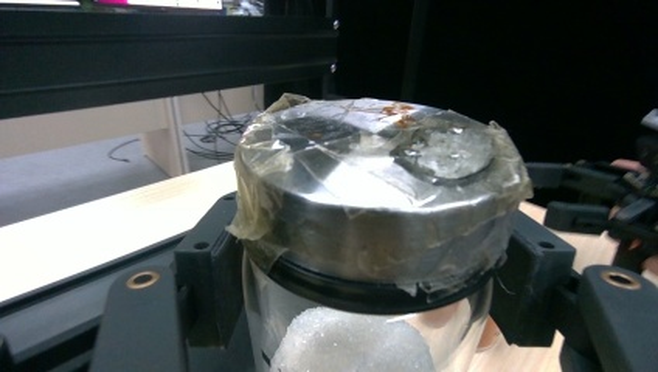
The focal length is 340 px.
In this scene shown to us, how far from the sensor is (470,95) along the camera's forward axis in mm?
935

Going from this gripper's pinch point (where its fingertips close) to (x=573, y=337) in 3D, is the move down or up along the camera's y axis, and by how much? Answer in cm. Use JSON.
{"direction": "down", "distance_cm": 2.3}

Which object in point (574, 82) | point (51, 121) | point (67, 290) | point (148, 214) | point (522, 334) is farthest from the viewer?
point (51, 121)

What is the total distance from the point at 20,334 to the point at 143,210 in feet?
0.643

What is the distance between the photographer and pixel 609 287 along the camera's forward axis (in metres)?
0.061

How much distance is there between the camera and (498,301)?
8.3 cm

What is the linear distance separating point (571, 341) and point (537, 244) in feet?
0.065

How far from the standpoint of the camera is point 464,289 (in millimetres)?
60

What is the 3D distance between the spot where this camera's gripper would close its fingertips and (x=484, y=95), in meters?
0.931

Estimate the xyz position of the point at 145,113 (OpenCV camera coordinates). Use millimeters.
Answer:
(-829, -329, 1513)

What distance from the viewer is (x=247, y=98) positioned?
1.815 m

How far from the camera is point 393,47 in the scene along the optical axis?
1.049m

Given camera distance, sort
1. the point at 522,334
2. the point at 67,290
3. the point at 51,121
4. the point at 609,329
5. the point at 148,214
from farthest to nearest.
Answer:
the point at 51,121
the point at 148,214
the point at 67,290
the point at 522,334
the point at 609,329

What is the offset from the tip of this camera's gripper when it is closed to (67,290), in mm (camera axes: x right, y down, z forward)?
(-240, 85, 182)

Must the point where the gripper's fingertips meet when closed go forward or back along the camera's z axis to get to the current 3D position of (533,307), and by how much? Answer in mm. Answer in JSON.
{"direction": "back", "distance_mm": 38}

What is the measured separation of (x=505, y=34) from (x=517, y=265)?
0.937 meters

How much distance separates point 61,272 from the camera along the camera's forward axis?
327 mm

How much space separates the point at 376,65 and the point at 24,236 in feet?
3.278

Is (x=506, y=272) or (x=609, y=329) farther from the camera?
(x=506, y=272)

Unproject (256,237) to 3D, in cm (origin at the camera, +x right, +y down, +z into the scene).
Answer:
(-1.3, 0.9, 6.1)

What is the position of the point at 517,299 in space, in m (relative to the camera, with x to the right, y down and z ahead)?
(0.043, 0.026, 0.077)

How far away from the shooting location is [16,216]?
1.529 m

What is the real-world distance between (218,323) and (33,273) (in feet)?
1.200

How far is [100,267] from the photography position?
314 millimetres

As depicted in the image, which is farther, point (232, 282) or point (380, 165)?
point (232, 282)

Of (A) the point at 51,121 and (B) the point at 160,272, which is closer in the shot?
(B) the point at 160,272

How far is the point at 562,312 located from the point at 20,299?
1.222 ft
